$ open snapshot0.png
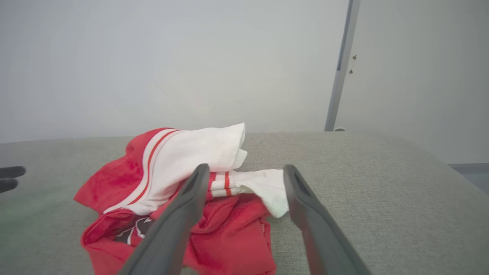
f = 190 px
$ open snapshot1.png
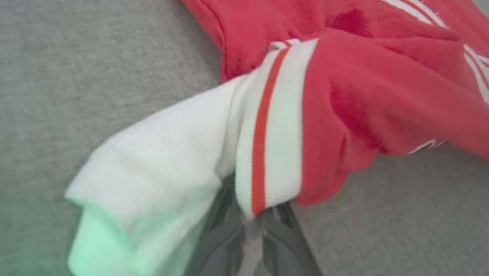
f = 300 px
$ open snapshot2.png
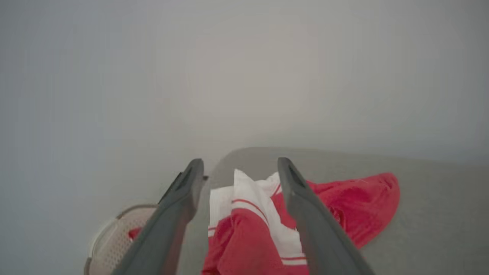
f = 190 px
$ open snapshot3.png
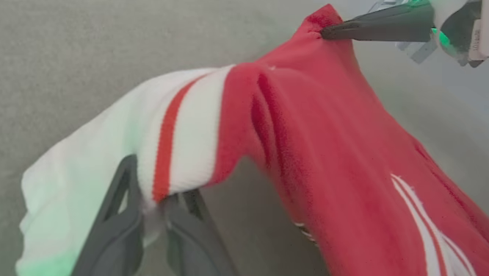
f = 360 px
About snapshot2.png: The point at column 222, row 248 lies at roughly 22.4 cm from the camera.
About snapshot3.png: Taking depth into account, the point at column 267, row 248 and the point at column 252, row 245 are 1.0 cm apart.
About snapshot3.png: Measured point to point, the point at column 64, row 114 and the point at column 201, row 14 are 20.6 cm apart.
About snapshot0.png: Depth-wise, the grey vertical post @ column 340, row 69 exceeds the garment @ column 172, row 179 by 31.6 cm.
